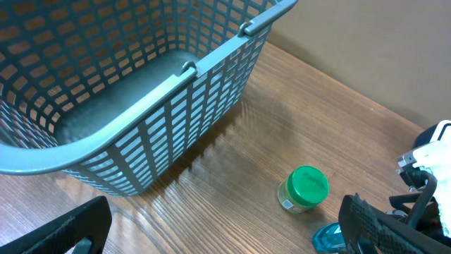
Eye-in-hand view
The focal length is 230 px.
Suppose the jar gets flicked horizontally so it leaves the picture as soon as possible. Does it go left or right?
a) right
b) left
=> a
Suppose the image is cut down the middle and the two halves trade places. Would the jar then sit in the left-hand half?
a) yes
b) no
=> a
